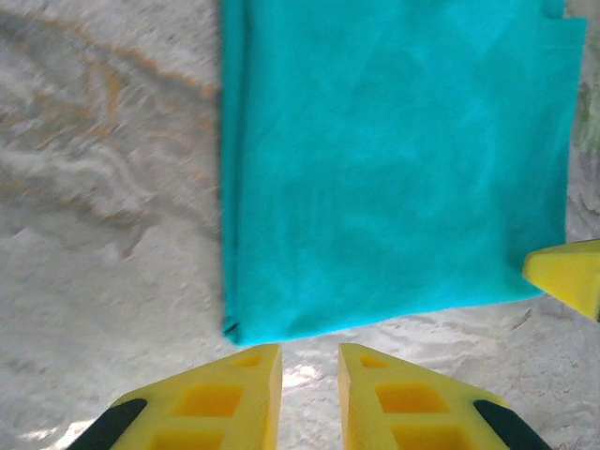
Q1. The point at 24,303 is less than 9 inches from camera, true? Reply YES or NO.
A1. YES

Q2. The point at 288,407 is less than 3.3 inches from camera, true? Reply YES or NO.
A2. NO

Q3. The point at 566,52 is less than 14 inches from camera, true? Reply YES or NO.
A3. YES

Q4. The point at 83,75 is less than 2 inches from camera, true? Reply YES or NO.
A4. NO

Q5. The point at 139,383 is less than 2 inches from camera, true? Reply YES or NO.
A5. NO

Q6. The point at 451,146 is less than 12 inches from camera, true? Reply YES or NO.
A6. YES

